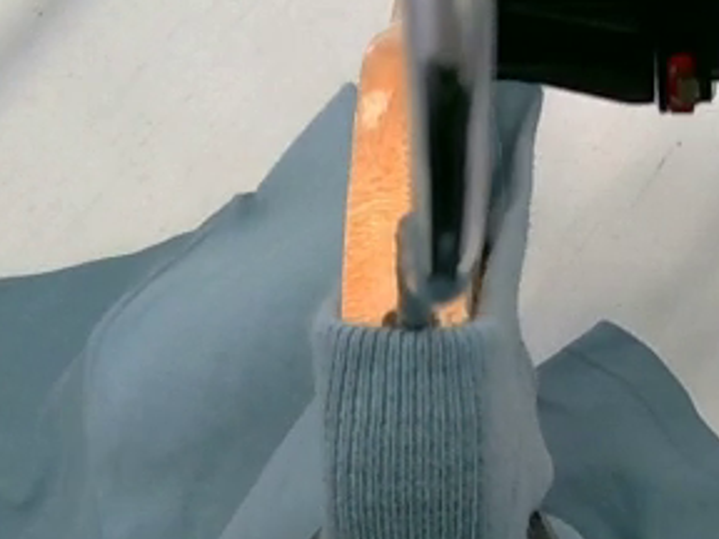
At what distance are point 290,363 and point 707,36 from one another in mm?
191

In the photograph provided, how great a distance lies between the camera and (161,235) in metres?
0.505

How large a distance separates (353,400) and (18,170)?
1.608 ft

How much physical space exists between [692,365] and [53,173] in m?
0.333

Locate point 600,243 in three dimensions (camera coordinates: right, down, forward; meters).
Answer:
(0.115, -0.013, 0.464)

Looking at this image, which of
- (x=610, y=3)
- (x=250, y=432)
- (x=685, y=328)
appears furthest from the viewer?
(x=685, y=328)

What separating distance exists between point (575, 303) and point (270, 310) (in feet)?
0.496

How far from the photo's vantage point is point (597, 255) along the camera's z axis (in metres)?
0.461

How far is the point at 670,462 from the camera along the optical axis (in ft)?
1.292

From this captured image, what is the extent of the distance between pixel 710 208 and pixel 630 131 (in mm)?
57

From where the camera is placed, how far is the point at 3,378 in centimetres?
48.6

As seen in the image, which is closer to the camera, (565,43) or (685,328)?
(565,43)

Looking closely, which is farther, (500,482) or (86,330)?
(86,330)

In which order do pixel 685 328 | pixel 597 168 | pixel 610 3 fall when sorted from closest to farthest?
1. pixel 610 3
2. pixel 685 328
3. pixel 597 168

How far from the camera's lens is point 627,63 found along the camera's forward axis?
1.005 feet

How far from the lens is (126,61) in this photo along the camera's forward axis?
1.811 ft

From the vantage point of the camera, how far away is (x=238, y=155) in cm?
51.7

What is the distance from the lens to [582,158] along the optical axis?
1.588 feet

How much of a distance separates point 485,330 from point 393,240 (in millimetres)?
11

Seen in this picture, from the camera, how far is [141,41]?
55.6 centimetres

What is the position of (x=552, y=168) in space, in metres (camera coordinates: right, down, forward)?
(0.095, -0.049, 0.483)

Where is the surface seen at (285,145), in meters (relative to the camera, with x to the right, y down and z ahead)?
(-0.036, -0.061, 0.514)
